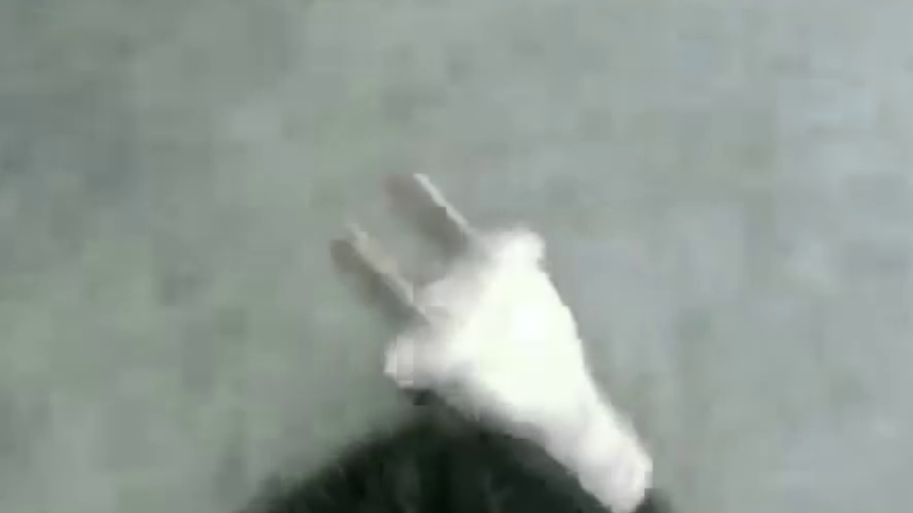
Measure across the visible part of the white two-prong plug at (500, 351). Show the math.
Real size ≈ 2.0 cm
Edge pixels: (463, 417), (546, 271)
Size in pixels = √((546 − 463)² + (417 − 271)²) = 168 px
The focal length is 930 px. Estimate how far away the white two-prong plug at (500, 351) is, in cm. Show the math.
Depth = focal length × real size / size in pixels = 930 × 2.0 / 168 = 11.1 cm
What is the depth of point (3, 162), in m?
0.091
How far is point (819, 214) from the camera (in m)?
0.145
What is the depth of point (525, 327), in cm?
11.2
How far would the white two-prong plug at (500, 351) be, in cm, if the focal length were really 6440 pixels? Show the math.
Depth = focal length × real size / size in pixels = 6440 × 2.0 / 168 = 76.7 cm
